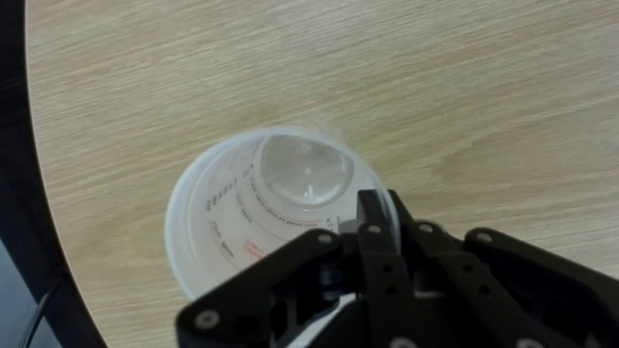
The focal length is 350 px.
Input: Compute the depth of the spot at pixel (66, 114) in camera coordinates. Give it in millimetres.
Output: 231 millimetres
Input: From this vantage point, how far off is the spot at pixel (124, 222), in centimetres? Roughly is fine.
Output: 25 centimetres
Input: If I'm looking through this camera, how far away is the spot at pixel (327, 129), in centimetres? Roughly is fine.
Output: 23 centimetres
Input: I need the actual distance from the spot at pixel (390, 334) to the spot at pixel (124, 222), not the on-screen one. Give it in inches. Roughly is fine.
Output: 9 inches
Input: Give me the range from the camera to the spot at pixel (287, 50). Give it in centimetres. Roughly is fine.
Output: 21 centimetres
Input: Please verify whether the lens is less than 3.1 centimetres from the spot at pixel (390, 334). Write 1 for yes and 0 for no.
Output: 0
